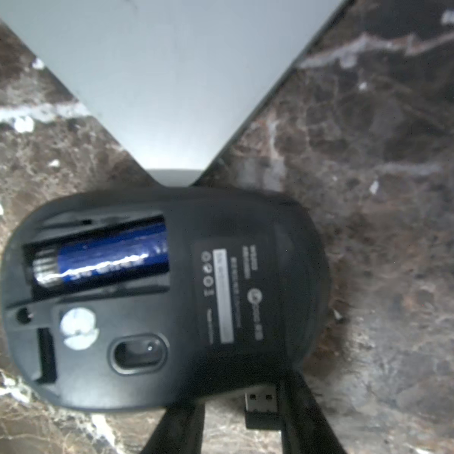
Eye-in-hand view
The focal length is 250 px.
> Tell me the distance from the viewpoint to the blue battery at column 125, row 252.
Roughly 6.8 centimeters from the viewpoint.
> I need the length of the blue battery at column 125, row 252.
Approximately 3.8 centimeters.
